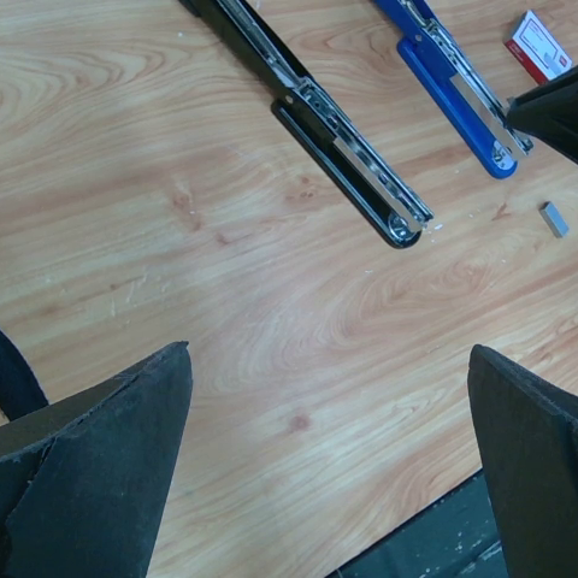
* **distance from fingertips to the blue stapler:** 35 cm
